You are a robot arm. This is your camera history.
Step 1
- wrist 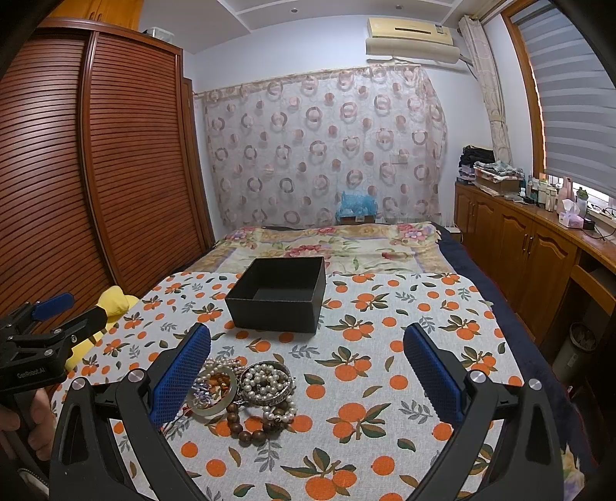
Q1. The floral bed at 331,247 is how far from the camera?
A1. The floral bed at 331,247 sits about 1.34 metres away.

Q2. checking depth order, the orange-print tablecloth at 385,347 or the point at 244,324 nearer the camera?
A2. I'd say the orange-print tablecloth at 385,347.

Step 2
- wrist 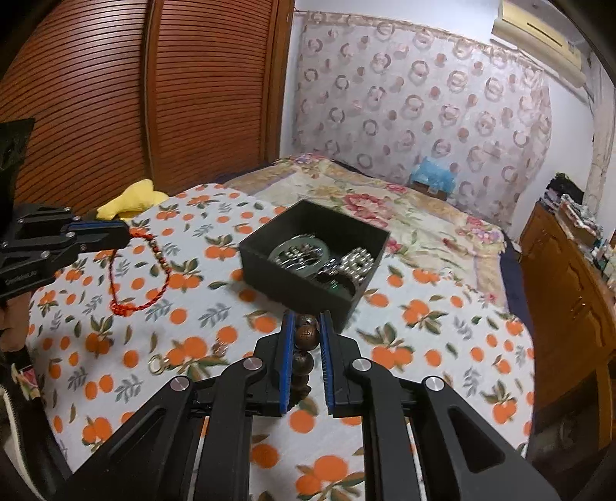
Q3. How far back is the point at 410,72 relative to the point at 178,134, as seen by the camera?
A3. Around 0.55 metres, I think.

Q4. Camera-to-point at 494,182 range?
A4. 1.41 metres.

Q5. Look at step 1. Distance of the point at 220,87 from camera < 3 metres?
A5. yes

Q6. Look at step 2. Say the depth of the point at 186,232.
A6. The point at 186,232 sits about 0.34 metres away.

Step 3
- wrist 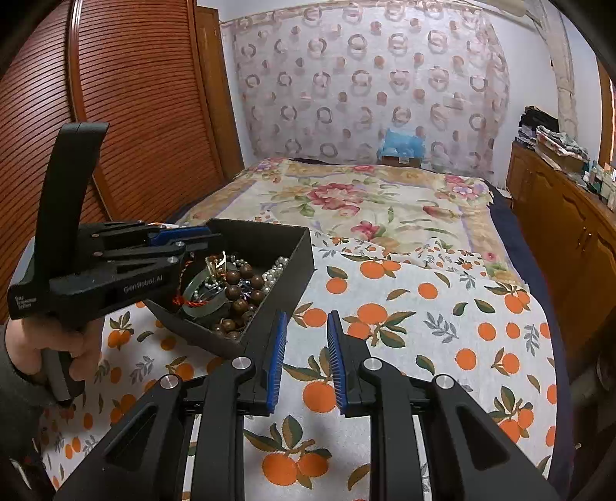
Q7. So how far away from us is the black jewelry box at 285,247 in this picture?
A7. I'd say 0.24 metres.

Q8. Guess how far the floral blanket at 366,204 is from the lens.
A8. Maybe 0.94 metres.

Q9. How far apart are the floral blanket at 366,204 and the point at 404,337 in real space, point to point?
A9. 0.82 metres or so.

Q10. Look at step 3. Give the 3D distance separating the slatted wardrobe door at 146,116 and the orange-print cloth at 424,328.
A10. 1.18 metres

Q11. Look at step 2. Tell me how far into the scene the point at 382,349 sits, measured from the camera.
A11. About 0.22 metres.

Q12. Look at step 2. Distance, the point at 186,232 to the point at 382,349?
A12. Estimated: 0.32 metres.

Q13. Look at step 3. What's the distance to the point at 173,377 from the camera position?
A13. The depth is 0.06 metres.

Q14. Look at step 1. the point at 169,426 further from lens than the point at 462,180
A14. no

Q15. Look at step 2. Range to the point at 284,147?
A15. 2.23 metres or so.

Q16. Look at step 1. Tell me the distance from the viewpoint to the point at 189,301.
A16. 0.43 metres.

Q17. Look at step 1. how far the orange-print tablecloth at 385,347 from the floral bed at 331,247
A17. My estimate is 1.07 metres.

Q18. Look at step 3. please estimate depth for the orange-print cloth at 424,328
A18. The depth is 0.19 metres.

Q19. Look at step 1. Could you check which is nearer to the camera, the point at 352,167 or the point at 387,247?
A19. Pretty sure it's the point at 387,247.

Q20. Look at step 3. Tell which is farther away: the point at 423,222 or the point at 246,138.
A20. The farther one is the point at 246,138.

